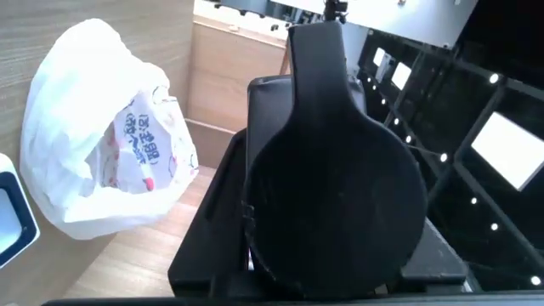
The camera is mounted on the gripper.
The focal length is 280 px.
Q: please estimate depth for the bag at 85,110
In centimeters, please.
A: Roughly 31.2 centimeters from the viewpoint.
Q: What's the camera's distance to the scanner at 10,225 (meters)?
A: 0.273 meters or so.
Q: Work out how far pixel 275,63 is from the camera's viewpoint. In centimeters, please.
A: Looks like 75.6 centimeters.
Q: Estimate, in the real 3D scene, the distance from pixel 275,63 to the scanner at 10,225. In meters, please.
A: It's about 0.635 meters.
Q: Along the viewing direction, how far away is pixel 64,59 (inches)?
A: The camera is 12.4 inches from pixel 64,59.
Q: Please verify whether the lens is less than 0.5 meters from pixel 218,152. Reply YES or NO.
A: NO.
